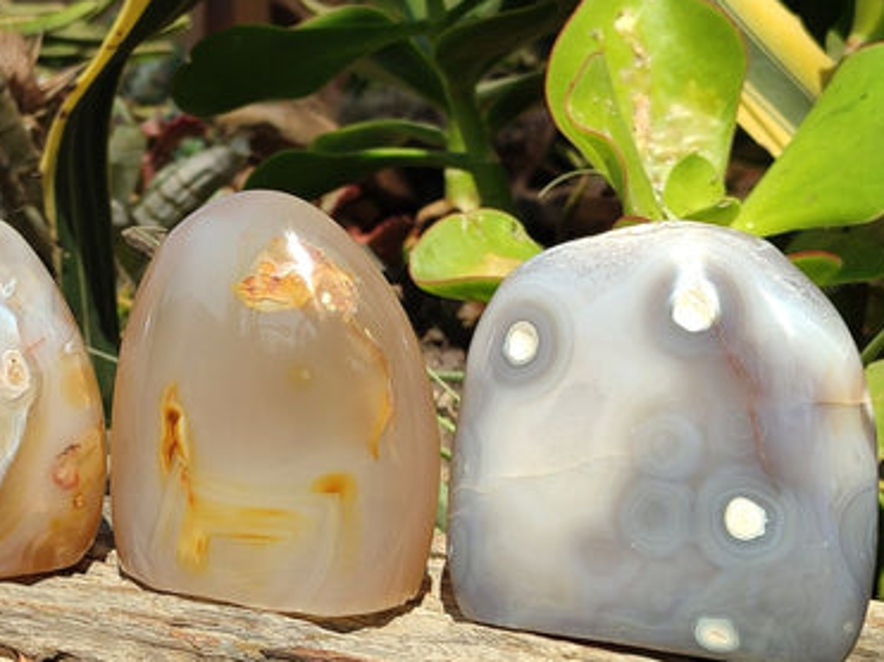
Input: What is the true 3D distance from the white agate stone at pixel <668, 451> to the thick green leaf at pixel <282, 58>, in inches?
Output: 5.7 inches
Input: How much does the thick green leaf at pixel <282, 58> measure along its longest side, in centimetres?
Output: 5.5 centimetres
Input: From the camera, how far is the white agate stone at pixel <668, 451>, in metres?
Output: 0.327 metres
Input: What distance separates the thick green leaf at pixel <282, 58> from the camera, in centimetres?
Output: 43.7 centimetres
